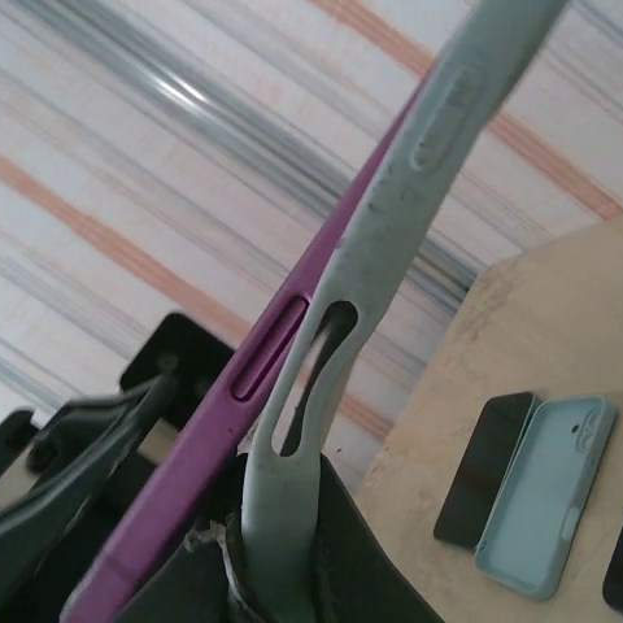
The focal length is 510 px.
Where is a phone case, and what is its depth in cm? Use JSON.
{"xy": [522, 550], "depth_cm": 35.7}
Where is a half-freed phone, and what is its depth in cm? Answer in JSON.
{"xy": [505, 415], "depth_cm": 46.4}
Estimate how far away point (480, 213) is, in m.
0.65
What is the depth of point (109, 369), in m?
0.71
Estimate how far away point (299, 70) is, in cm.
61.9
